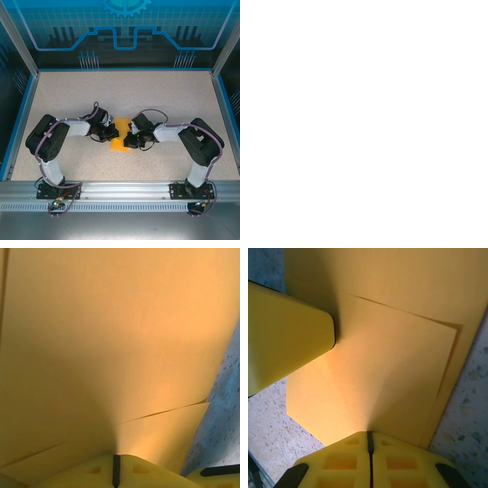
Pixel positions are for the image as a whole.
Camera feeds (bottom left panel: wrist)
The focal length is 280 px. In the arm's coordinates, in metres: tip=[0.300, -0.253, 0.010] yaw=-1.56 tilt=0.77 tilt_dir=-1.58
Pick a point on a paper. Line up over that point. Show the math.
Paper: at (119, 316)
Where the gripper would land: (111, 465)
Offset right in the image ≈ 0.003 m
Offset up in the image ≈ 0.051 m
Image right, in the arm's axes = (cos(yaw), sin(yaw)) = (cos(-1.56), sin(-1.56)) = (0.011, -1.000)
Image up, in the arm's axes = (-sin(yaw), cos(yaw)) = (1.000, 0.011)
Move = offset right × image right + offset up × image up = 0.003 × (0.011, -1.000) + 0.051 × (1.000, 0.011) = (0.051, -0.002) m
Goal = tip + move = (0.300, -0.253) + (0.051, -0.002) = (0.351, -0.255) m
Distance to move = √(0.051² + (-0.002)²) = 0.051 m
Lined up to begin with (within 0.02 m)? 0.051 ≥ 0.02, so no
